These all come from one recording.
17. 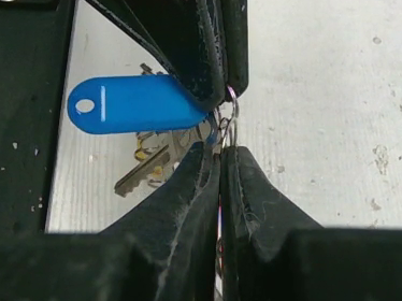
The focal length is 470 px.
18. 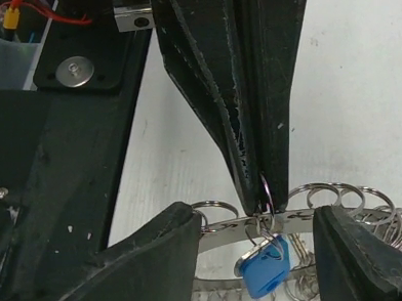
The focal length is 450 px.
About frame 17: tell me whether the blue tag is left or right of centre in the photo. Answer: Left.
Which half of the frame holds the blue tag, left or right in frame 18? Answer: Right.
